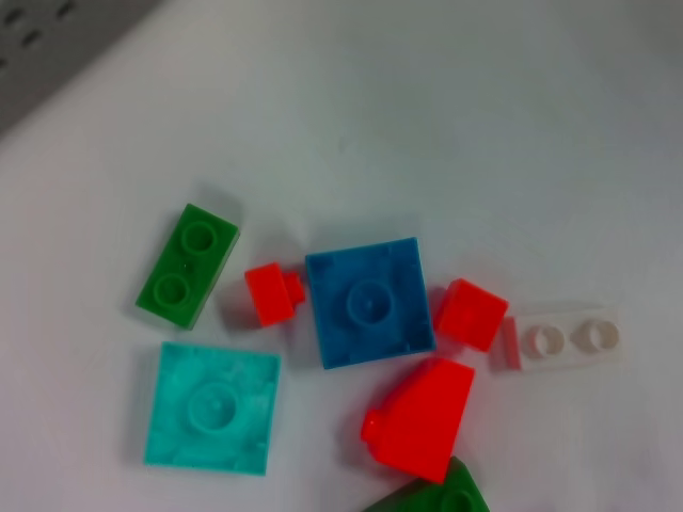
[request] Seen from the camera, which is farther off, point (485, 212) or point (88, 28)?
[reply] point (485, 212)
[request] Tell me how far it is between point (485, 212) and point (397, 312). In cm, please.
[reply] 4.2 cm
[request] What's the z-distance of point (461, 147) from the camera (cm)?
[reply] 19.5 cm
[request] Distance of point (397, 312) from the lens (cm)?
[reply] 18.0 cm
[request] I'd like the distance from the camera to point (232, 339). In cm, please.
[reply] 18.4 cm
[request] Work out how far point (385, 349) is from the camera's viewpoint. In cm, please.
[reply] 17.9 cm
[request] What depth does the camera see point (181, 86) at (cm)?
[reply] 18.9 cm
